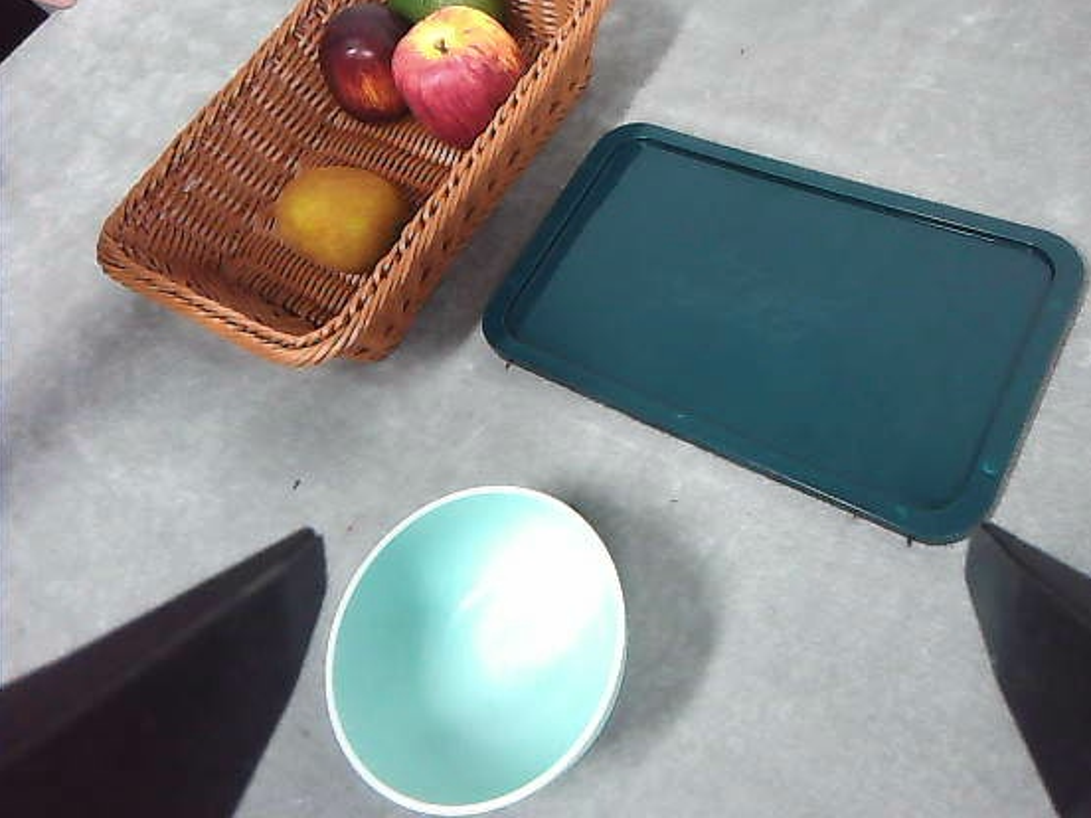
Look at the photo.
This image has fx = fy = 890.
Could you figure out which of the dark purple-red fruit at (358,58) and the plate at (789,315) is farther away? Answer: Probably the dark purple-red fruit.
Is it the empty teal bowl at (477,651) or the red apple at (457,68) that's closer to the camera? Answer: The empty teal bowl is the nearer one.
depth of the yellowish fruit at (338,216)
Give it in cm. Answer: Close to 48.1 cm.
